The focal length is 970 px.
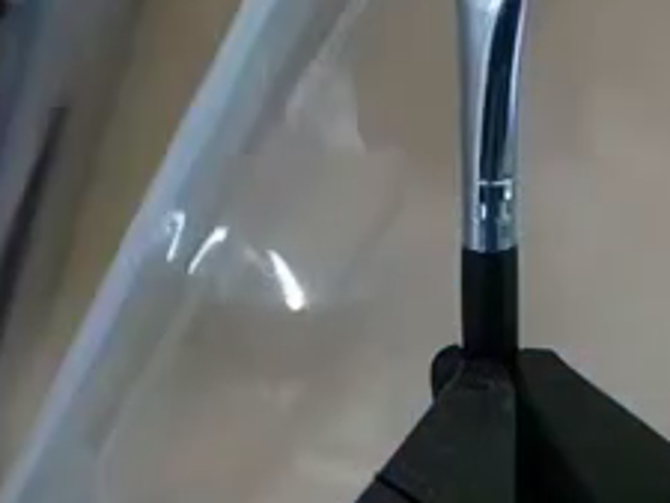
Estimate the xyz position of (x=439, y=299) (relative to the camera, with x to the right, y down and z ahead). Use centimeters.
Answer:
(1.8, 0.8, 16.0)

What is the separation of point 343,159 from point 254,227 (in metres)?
0.019

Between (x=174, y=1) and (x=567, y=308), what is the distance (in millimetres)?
79

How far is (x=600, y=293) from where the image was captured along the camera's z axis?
0.517ft

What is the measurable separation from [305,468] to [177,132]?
6.8cm

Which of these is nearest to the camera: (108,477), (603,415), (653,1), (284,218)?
(603,415)

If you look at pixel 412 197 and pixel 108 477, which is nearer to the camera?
pixel 412 197

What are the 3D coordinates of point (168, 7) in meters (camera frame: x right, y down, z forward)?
(-0.024, -0.035, 0.140)

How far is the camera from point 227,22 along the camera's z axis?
140mm

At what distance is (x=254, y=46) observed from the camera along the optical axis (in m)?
0.142

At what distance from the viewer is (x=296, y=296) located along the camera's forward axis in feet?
0.532

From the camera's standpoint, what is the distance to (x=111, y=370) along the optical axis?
17.2 cm

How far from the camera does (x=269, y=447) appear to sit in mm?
177

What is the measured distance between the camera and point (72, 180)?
15.5cm

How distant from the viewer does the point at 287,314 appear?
16.4 cm

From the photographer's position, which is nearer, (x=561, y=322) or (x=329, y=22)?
(x=329, y=22)

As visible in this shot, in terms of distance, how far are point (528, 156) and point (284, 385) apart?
59mm
